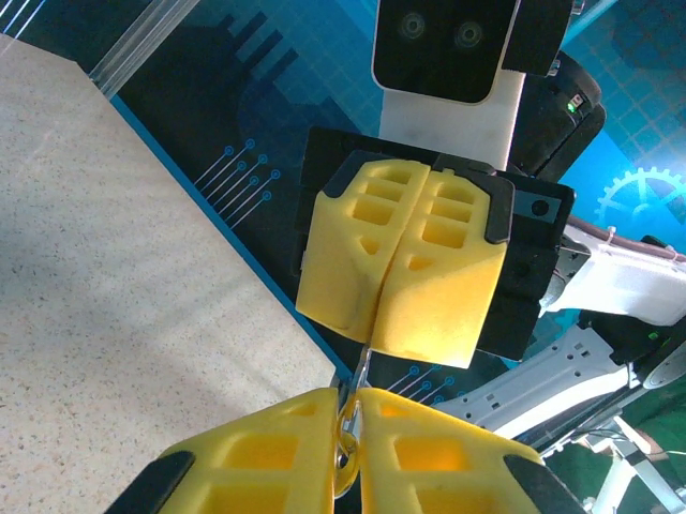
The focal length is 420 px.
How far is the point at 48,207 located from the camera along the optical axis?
431 millimetres

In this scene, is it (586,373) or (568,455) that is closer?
(586,373)

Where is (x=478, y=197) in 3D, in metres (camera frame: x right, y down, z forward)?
(0.038, -0.017, 0.118)

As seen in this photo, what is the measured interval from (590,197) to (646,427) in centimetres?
42.4

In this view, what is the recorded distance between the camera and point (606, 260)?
0.987 ft

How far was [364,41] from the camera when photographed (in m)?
0.720

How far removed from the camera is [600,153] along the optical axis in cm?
68.1

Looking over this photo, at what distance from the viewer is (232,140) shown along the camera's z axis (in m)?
0.784

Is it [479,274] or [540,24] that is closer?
[479,274]

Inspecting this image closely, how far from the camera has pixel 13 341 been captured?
0.306 metres

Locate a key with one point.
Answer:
[346, 425]

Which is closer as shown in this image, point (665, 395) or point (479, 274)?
point (479, 274)

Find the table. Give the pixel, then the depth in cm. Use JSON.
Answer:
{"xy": [128, 321], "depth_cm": 41.3}

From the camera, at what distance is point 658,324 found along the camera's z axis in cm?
37.9

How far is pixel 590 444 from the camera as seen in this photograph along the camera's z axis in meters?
0.715

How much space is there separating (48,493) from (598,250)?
40.3cm

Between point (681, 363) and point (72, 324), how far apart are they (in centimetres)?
56.1

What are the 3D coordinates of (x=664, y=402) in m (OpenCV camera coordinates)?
(0.562, 0.255, 0.723)

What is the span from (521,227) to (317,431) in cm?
11.8
